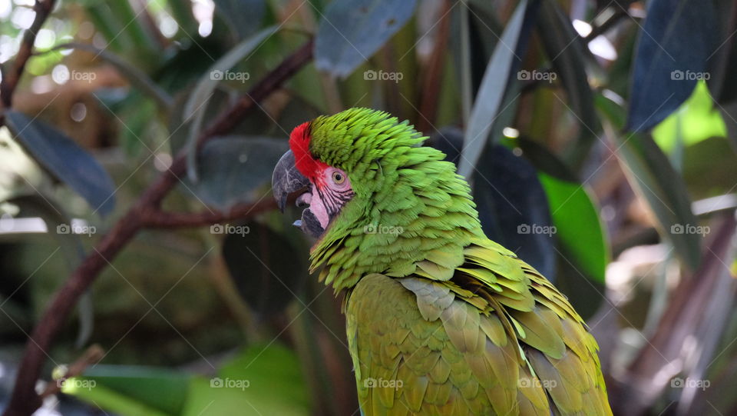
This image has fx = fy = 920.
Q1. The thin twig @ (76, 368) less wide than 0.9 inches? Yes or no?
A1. Yes.

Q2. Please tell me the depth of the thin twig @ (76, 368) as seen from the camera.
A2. 32 inches from the camera.

